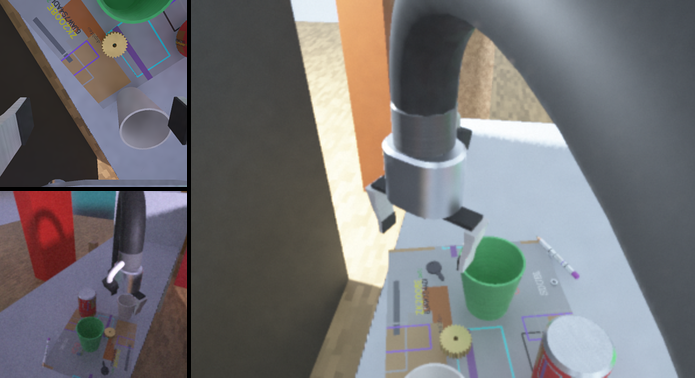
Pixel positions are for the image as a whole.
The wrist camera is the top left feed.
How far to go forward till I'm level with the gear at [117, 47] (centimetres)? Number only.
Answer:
16.4
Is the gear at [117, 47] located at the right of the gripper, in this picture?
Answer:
Yes.
